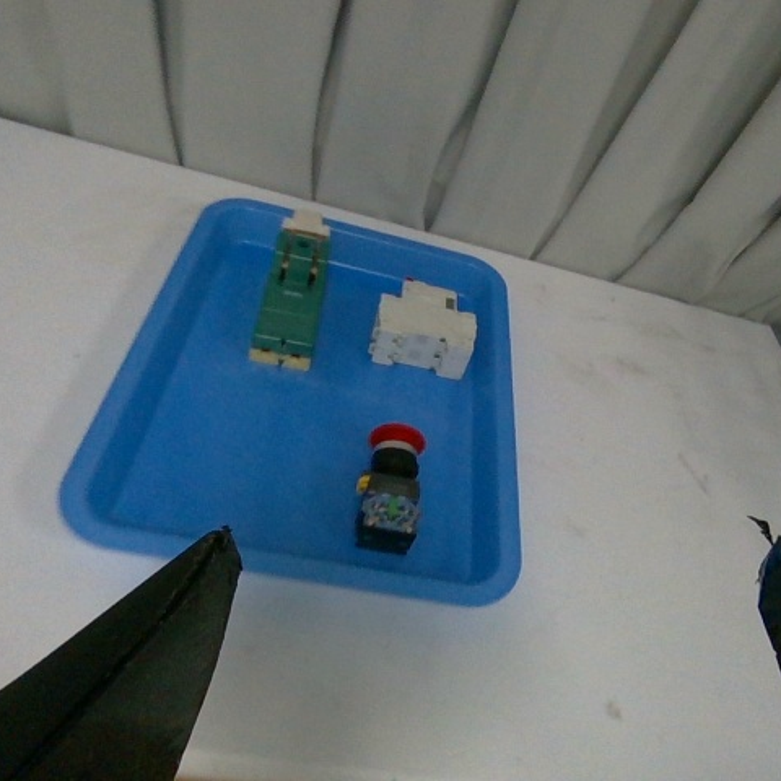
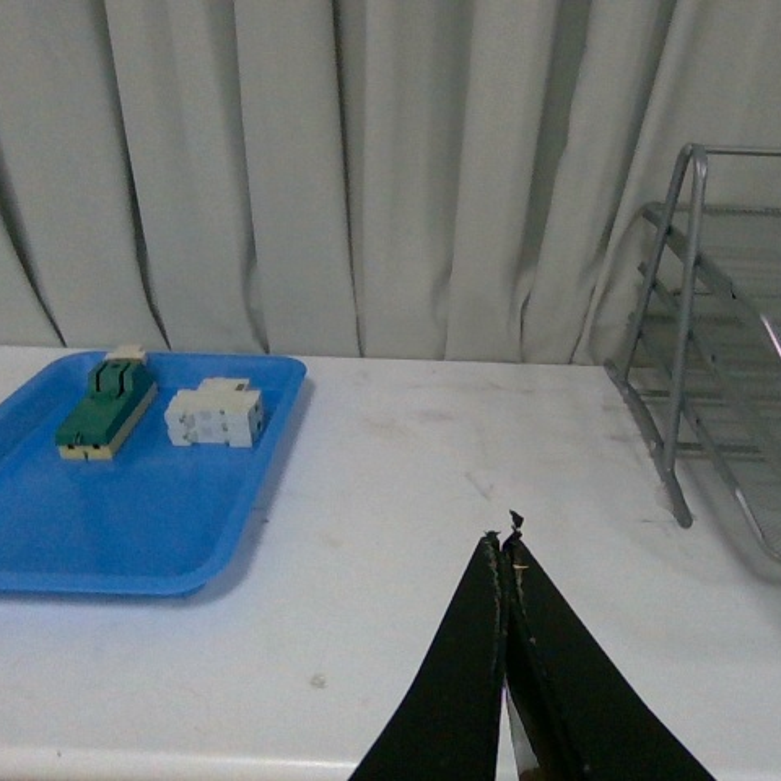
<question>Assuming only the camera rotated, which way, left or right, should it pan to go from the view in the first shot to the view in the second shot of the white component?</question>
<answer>right</answer>
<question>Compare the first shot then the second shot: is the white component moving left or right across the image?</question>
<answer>left</answer>
